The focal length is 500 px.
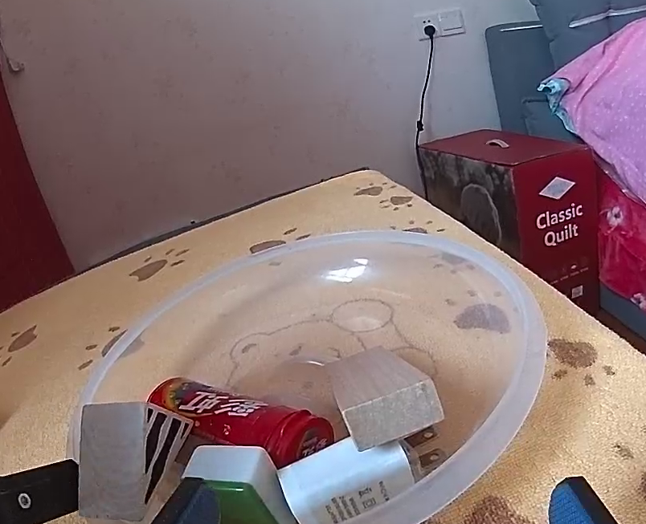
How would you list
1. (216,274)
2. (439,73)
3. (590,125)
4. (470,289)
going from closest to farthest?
(470,289)
(216,274)
(590,125)
(439,73)

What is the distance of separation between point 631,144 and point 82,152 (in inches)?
63.18

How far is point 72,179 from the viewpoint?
1500 mm

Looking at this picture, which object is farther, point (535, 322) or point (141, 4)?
point (141, 4)

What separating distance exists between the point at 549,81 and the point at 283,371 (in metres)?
1.413

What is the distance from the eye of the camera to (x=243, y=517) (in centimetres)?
14.7

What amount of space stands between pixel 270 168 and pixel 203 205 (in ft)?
0.816

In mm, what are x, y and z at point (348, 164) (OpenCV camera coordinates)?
(78, -327, 1630)

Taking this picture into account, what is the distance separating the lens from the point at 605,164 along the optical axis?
1.174 m

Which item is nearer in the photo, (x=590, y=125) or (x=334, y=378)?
(x=334, y=378)

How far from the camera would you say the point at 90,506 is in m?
0.144

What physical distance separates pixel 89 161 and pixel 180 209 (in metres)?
0.361

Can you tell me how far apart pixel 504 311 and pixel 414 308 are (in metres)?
0.053

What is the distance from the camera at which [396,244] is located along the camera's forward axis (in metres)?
0.297

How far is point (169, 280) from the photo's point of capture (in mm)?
429

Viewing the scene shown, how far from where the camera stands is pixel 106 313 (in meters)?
0.407

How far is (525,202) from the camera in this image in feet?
3.768

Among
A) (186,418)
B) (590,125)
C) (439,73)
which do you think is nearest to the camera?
(186,418)

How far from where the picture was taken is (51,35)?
133.4cm

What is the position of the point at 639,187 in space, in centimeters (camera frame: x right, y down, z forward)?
(76.8, -21.8, 104.4)

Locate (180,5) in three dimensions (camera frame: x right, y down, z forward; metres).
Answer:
(-0.470, -0.832, 1.391)

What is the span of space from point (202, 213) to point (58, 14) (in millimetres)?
881

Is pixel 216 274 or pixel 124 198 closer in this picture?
pixel 216 274
